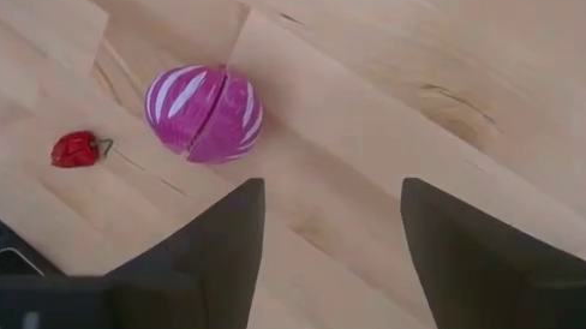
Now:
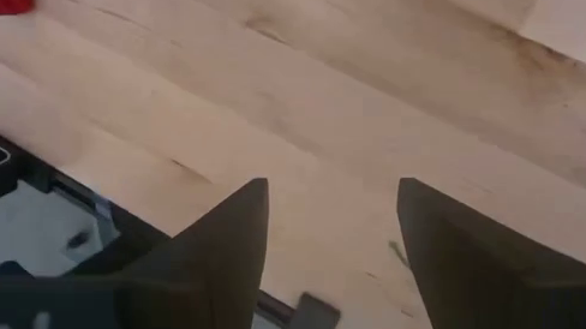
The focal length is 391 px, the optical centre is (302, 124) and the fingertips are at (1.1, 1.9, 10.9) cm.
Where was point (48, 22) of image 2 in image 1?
[111, 176]
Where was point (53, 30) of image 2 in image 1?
[114, 184]
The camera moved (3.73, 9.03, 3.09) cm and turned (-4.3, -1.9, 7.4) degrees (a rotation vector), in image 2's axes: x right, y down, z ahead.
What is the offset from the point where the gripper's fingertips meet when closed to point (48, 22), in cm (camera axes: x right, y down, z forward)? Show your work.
In image 1: (111, 176)
Lens distortion: small
Without the rotation = (111, 176) rotated by (4.3, 1.9, -7.4) degrees = (135, 169)
Disparity in y = 169 − 22 = 147 px
Pixels from centre = 169 − 124 = 45 px
Depth = (focal length × move down − pixels from centre × move ahead) / disparity = (391 × 9.03 − 45 × 3.09) / 147 = (3530.73 − 139.05) / 147 = 3391.68 / 147 = 23.1 cm
Right of the camera ≈ -15.2 cm
Down from the camera ≈ -6.1 cm
From the fingertips = (right, down, depth) − fingertips = (-15.2, -6.1, 23.1) − (1.1, 1.9, 10.9) = (-16.3, -8.0, 12.2) cm
Is that point where the fingertips would close? no
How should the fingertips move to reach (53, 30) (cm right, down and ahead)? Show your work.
In image 1: (114, 184)
Lens distortion: small
Without the rotation = (114, 184) rotated by (4.3, 1.9, -7.4) degrees = (139, 176)
Disparity in y = 176 − 30 = 146 px
Pixels from centre = 176 − 124 = 52 px
Depth = (focal length × move down − pixels from centre × move ahead) / disparity = (391 × 9.03 − 52 × 3.09) / 146 = (3530.73 − 160.68) / 146 = 3370.05 / 146 = 23.1 cm
Right of the camera ≈ -14.9 cm
Down from the camera ≈ -5.6 cm
From the fingertips = (right, down, depth) − fingertips = (-14.9, -5.6, 23.1) − (1.1, 1.9, 10.9) = (-16.0, -7.5, 12.2) cm
Is that point where the fingertips would close? no
